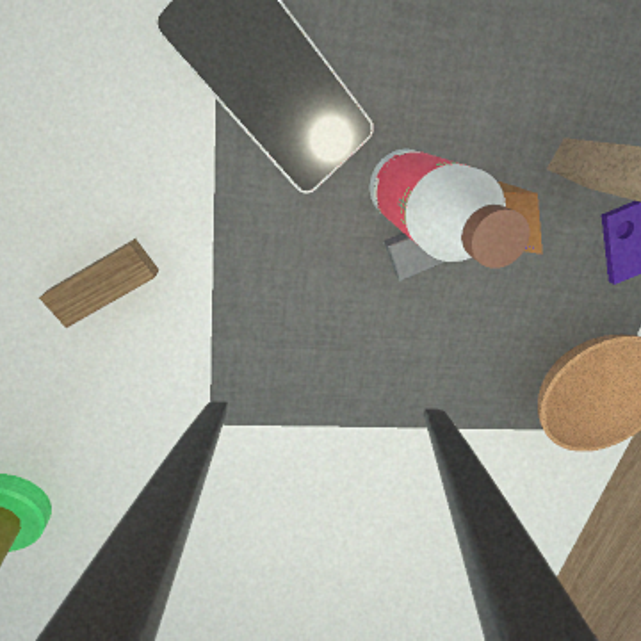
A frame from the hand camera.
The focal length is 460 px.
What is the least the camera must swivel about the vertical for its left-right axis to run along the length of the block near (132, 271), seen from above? 28 degrees
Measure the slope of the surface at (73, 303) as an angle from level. 0 degrees
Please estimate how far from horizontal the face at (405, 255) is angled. 1 degree
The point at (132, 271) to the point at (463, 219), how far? 25.8 centimetres
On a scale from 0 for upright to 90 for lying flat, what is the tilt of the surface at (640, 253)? 90 degrees
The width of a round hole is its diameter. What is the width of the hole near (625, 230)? 1.7 centimetres
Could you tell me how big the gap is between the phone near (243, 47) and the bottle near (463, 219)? 2.0 centimetres
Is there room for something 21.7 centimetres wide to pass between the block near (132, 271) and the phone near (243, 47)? No
